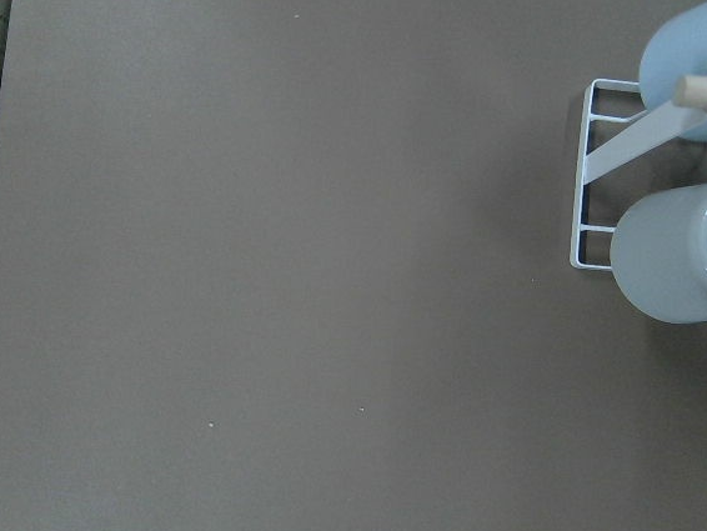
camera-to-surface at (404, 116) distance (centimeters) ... 42
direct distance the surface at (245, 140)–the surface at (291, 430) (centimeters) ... 21
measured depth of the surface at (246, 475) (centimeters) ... 41
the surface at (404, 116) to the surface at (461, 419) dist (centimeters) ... 22
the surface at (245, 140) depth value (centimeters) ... 43
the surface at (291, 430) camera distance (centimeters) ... 41
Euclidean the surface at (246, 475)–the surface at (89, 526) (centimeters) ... 12
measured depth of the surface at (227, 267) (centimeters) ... 42
